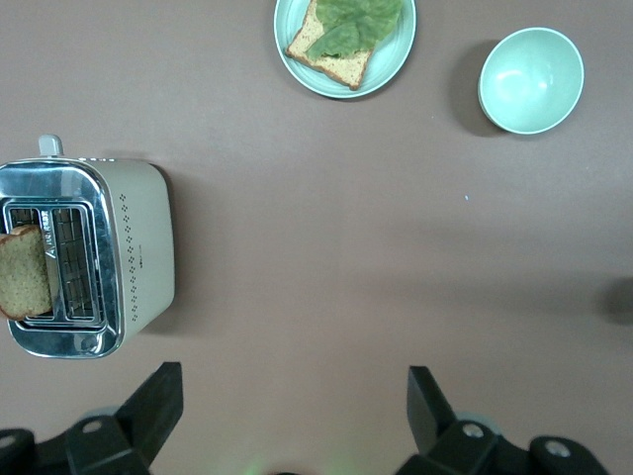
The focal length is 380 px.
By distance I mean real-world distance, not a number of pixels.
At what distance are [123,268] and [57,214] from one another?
9.7cm

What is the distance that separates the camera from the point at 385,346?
0.649m

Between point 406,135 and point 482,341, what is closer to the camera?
point 406,135

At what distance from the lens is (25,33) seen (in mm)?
583

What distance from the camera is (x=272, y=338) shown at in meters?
0.658

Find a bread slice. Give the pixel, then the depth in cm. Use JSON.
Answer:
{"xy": [25, 282], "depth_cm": 44.9}

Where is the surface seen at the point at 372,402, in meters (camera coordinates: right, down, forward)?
(0.093, 0.282, 0.671)

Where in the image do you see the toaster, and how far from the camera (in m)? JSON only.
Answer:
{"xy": [129, 257], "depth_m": 0.489}

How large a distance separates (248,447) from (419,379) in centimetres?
67.6

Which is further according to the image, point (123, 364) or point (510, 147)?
point (123, 364)

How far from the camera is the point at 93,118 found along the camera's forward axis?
0.602m

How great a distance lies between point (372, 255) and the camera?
24.43 inches

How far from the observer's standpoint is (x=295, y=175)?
60.3 cm

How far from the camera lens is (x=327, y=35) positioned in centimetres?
52.7

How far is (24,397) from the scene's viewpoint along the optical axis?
706 millimetres

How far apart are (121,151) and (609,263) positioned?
798mm

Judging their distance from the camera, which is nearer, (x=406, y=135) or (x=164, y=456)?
(x=406, y=135)

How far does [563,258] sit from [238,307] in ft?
1.747

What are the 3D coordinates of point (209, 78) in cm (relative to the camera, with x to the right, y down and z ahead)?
(-16.8, -24.9, 58.2)
